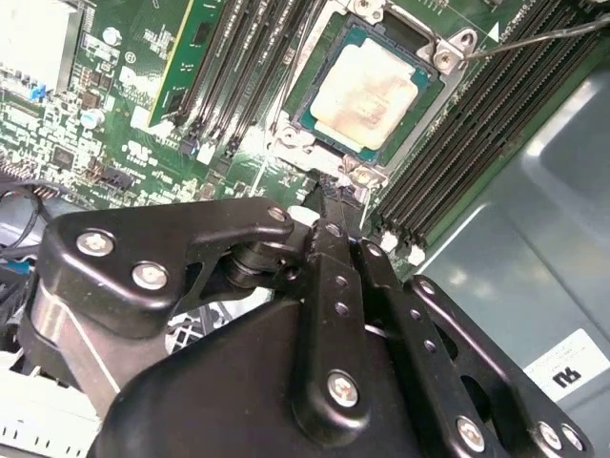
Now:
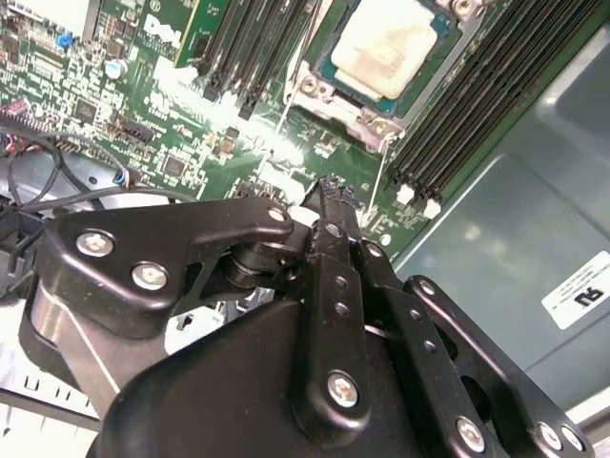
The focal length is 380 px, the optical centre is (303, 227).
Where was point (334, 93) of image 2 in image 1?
[314, 143]
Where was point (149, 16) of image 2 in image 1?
[124, 68]
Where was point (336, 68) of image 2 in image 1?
[316, 119]
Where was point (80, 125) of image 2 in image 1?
[58, 171]
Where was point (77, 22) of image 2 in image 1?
[50, 75]
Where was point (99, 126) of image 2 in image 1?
[78, 172]
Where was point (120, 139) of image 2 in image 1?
[99, 185]
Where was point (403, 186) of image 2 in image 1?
[387, 234]
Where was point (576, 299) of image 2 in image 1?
[554, 377]
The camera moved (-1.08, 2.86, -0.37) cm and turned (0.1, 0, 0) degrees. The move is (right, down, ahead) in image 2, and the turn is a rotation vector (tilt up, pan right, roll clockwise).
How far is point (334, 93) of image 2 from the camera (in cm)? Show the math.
In image 1: (314, 143)
Lens distortion: small
With the camera's turn undone = (314, 143) rotated by (-0.1, 0, 0) degrees = (314, 144)
Shift in y = 144 − 93 = 51 px
Pixels from centre = 144 − 227 = -83 px
Depth = (focal length × move down − pixels from centre × move ahead) ÷ shift = (380 × 2.86 − (-83) × (-0.37)) ÷ 51 = (1086.8 − 30.71) ÷ 51 = 1056.09 ÷ 51 = 20.7 cm
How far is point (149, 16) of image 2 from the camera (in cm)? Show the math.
In image 1: (124, 68)
Lens distortion: small
With the camera's turn undone = (124, 68) rotated by (-0.1, 0, 0) degrees = (124, 69)
Shift in y = 69 − 16 = 53 px
Pixels from centre = 69 − 227 = -158 px
Depth = (focal length × move down − pixels from centre × move ahead) ÷ shift = (380 × 2.86 − (-158) × (-0.37)) ÷ 53 = (1086.8 − 58.46) ÷ 53 = 1028.34 ÷ 53 = 19.4 cm
